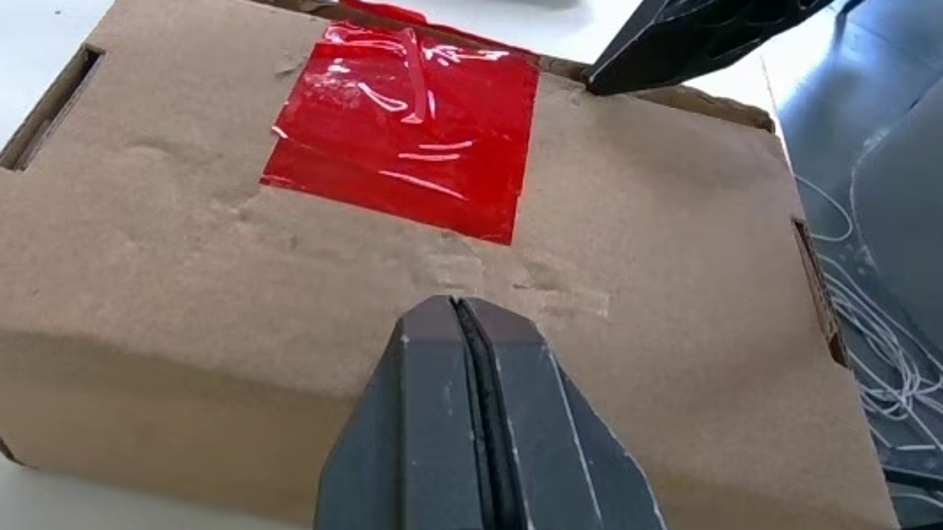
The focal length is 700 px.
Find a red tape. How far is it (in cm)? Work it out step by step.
Position in the image: (407, 124)
Opposite edges: (293, 94), (526, 151)
Apparent span = √((526 − 293)² + (151 − 94)²) = 240 px
Physical span ≈ 4.9 cm
Distance = focal length × physical span / apparent span = 700 × 4.9 / 240 = 14.3 cm
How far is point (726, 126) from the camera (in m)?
0.16
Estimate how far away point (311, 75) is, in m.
0.14
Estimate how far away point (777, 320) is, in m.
0.13
